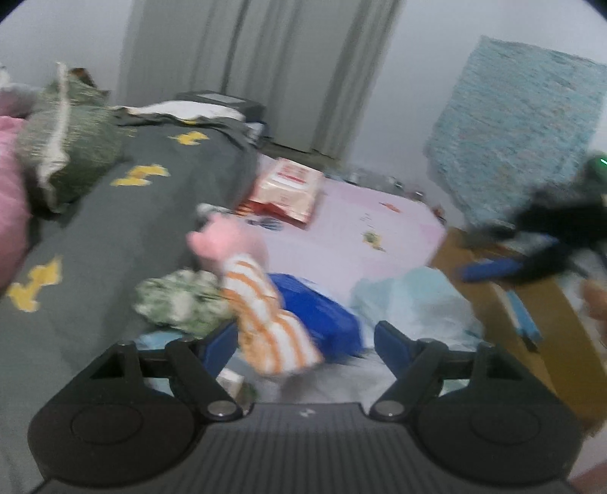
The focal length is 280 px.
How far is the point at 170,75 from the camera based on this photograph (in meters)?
1.926

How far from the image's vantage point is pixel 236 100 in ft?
5.465

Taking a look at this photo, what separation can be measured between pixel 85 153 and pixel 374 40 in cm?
224.4

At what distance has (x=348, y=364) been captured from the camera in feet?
0.836

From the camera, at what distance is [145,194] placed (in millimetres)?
296

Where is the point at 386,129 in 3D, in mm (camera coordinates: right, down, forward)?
(601, -995, 1943)

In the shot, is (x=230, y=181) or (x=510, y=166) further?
(x=510, y=166)

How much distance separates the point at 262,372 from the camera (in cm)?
20.1

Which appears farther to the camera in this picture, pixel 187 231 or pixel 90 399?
pixel 187 231

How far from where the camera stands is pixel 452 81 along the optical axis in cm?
158.7

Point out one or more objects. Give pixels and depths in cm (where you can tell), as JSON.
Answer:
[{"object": "pale teal bag", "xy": [413, 304], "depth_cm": 29.1}, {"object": "red-and-white wipes pack", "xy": [288, 189], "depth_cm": 49.5}, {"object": "blue packet", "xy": [323, 315], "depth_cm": 24.5}, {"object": "grey blanket", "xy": [113, 236], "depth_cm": 24.3}, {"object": "green scrunchie", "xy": [178, 304], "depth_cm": 21.7}, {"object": "green pillow", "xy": [64, 151]}]

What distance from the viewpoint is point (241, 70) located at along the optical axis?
193.5cm

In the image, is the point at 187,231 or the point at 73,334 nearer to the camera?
the point at 73,334

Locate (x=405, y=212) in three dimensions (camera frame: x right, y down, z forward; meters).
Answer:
(0.259, -0.124, 0.712)

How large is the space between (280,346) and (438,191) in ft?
6.343

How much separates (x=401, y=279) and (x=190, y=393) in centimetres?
29.7

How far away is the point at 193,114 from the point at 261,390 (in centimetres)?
68.7

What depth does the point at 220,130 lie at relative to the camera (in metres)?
0.540
